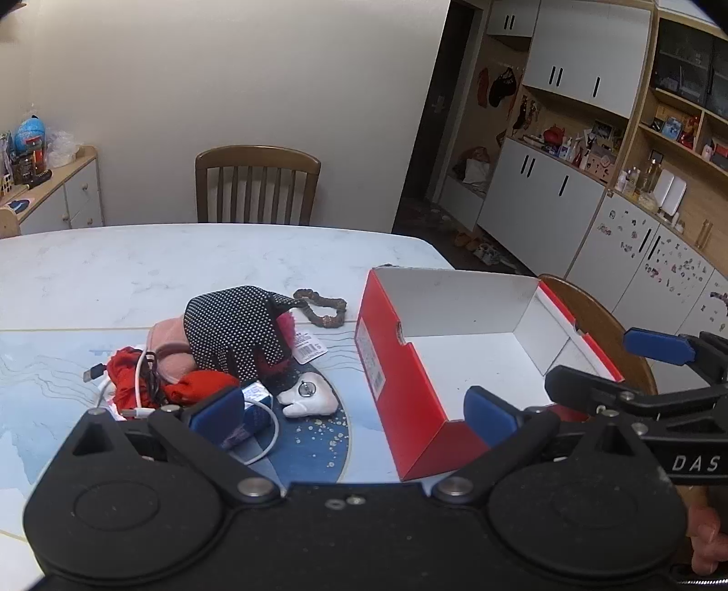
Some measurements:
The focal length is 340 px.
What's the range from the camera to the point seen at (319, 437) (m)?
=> 0.312 metres.
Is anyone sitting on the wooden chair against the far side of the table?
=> No, that chair is empty.
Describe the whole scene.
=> A white and blue table with a marble-like pattern fills the middle of a room, with a heap of small items including red fabric, a black polka-dot cloth item and a white cable beside an open red and white box. Behind it are a wooden chair, a plain wall, a low cabinet on the left and tall white cabinets with cluttered shelves on the right. Black gripper parts with blue pads show along the bottom and right, and part of a hand is visible at the lower right.
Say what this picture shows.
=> A black gripper with blue pads faces a table holding an open, empty red and white box and a pile of small items, mostly cloth.
